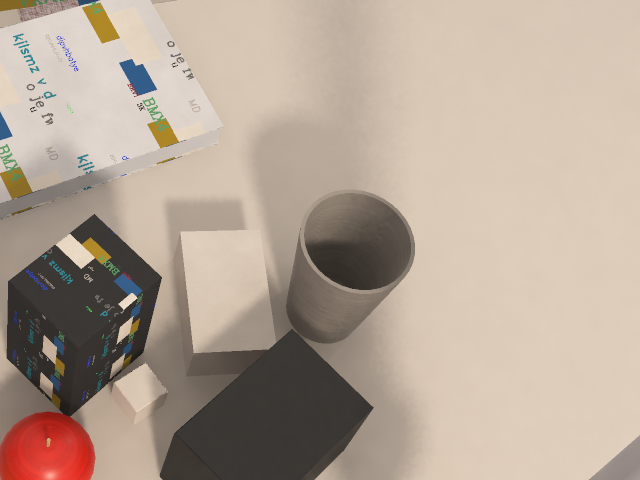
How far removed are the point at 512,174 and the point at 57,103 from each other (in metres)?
0.393

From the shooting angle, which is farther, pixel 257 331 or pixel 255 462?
pixel 257 331

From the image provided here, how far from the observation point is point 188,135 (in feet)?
3.360

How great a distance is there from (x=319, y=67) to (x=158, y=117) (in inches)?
6.64

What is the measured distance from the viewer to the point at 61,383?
875 mm

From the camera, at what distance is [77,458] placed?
0.847 metres

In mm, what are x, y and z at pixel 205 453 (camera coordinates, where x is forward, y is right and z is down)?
(831, -75, 140)

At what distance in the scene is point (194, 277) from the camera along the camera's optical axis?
0.943 meters

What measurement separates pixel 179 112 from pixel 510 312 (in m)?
0.316

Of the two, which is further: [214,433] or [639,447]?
[214,433]

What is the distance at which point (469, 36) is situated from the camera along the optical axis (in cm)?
117.5

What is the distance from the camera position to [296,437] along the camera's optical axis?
850mm

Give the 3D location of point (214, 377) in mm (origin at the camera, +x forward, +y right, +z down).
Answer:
(956, -79, 104)

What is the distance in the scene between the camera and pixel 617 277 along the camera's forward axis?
3.548 ft

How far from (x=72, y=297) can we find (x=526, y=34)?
0.561m

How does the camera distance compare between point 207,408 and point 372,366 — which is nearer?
point 207,408

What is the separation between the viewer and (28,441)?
0.841 metres
